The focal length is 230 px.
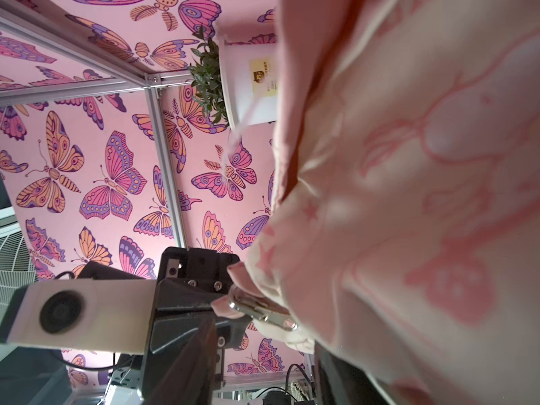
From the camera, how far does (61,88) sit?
620mm

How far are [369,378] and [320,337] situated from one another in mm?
17

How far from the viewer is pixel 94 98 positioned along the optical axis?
0.654 metres

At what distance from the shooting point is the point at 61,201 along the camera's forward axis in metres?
0.730

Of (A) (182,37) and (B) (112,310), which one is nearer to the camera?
(B) (112,310)

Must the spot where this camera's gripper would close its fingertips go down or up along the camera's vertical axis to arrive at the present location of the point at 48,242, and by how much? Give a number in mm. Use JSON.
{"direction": "down", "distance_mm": 80}

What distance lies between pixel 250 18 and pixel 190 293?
0.437 metres

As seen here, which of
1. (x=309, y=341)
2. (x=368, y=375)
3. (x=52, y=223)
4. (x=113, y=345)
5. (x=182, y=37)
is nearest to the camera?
(x=368, y=375)

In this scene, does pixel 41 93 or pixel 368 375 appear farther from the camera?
pixel 41 93

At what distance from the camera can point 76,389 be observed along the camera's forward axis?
91.5 centimetres

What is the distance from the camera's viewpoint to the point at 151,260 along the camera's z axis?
775mm

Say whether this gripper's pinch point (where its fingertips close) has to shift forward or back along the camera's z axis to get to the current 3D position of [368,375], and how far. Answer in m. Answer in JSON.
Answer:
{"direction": "back", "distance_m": 0.037}

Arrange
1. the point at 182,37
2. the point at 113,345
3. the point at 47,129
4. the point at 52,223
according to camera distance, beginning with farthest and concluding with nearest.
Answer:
the point at 52,223 > the point at 47,129 > the point at 182,37 > the point at 113,345

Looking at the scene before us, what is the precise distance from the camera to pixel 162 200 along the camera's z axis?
2.384ft

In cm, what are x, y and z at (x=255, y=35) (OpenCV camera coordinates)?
(-2.9, -30.8, 44.6)

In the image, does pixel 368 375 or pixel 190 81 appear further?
pixel 190 81

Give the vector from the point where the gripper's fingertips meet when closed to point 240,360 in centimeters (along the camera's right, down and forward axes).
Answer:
(-11.2, 51.6, 78.1)

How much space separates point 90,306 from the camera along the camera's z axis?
143 mm

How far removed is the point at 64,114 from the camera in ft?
2.184

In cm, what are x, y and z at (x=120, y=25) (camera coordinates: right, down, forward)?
(-26.2, -28.8, 38.6)

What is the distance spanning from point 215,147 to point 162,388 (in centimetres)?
67.5

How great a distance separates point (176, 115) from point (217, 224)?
337 mm

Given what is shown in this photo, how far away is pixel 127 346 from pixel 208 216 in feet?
1.961

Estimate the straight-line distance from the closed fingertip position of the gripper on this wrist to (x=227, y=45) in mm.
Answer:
471

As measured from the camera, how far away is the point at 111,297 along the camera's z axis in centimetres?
15.6

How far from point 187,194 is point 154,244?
20.3 cm

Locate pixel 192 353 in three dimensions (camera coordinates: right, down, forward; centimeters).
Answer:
(-2.5, 4.5, 7.3)
